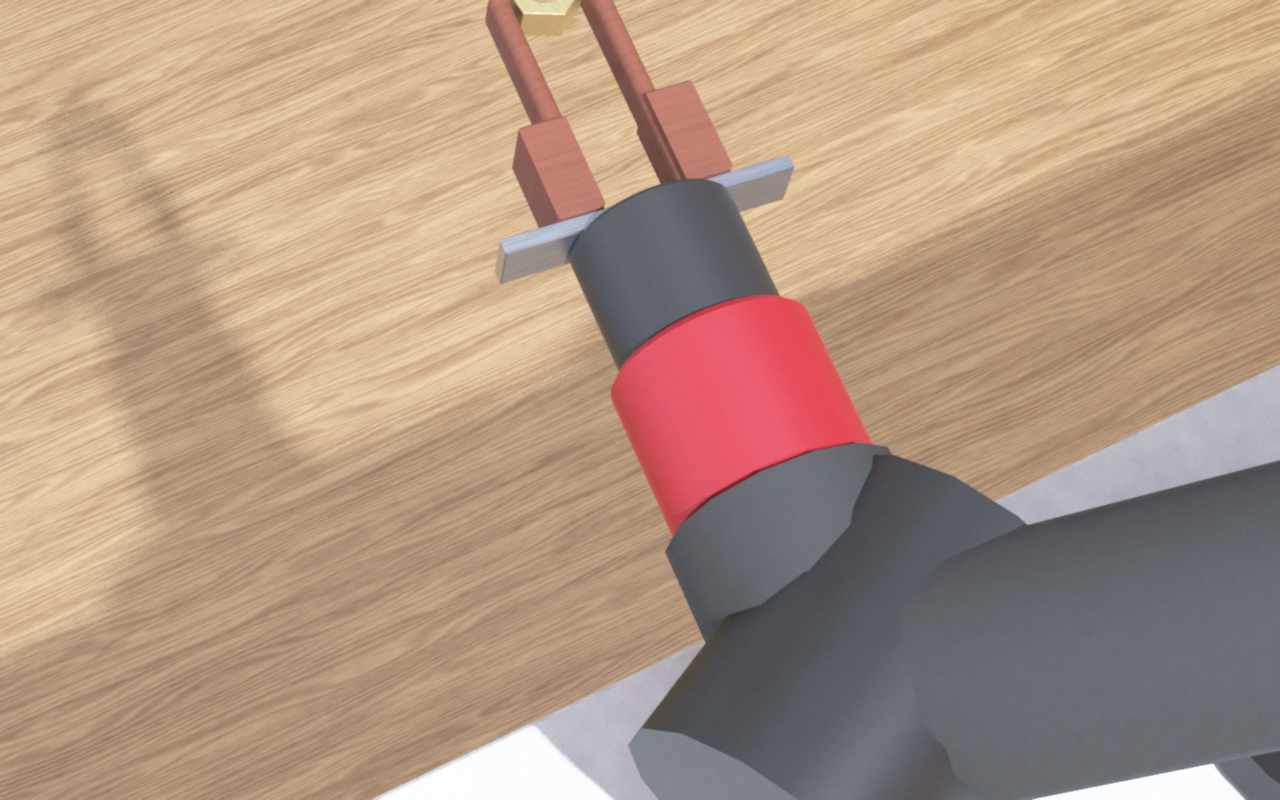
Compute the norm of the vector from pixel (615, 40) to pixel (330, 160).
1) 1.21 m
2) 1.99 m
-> 1) 1.21 m
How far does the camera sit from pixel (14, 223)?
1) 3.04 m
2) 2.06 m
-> 2) 2.06 m
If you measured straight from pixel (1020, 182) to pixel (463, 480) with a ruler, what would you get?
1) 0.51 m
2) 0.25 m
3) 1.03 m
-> 1) 0.51 m
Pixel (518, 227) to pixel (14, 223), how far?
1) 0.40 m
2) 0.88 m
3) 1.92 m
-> 1) 0.40 m
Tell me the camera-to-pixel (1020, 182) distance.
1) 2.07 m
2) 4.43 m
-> 1) 2.07 m
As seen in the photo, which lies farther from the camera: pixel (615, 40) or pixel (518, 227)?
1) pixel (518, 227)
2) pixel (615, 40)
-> 1) pixel (518, 227)
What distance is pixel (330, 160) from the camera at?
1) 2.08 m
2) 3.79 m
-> 1) 2.08 m
